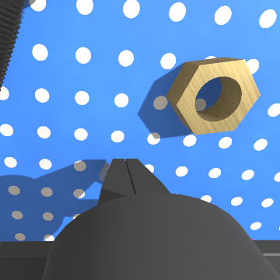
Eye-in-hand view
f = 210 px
(1) how far away is the nut at (229, 99) from the camera in this shot
Solution: Somewhere near 0.137 m.
(2) At what distance from the camera does pixel (212, 170) appear?
Solution: Approximately 0.170 m.
(3) Need the farther of pixel (42, 17) and pixel (212, 88) from the camera.
Solution: Pixel (212, 88), I'd say.
